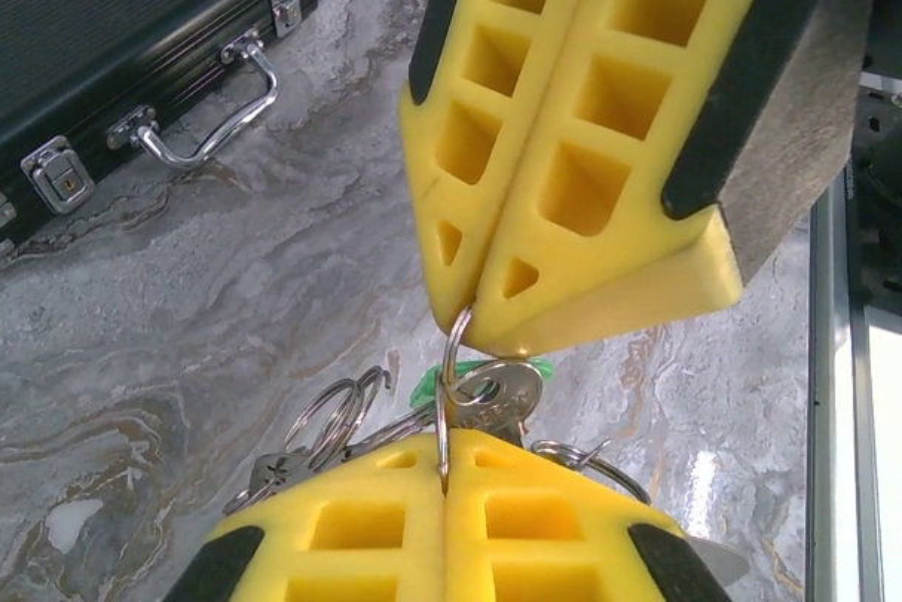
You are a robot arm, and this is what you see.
Q: fingers -> the black case at pixel (86, 23): lateral, vertical, depth?
A: Left by 20.6 centimetres, then up by 4.4 centimetres, then forward by 28.6 centimetres
Q: tcp to the small key at pixel (500, 393) along the approach axis, how far
A: 2.5 centimetres
Q: Which side of the fingers is the small key at pixel (500, 393) on, and how far over?
A: Right by 1.2 centimetres
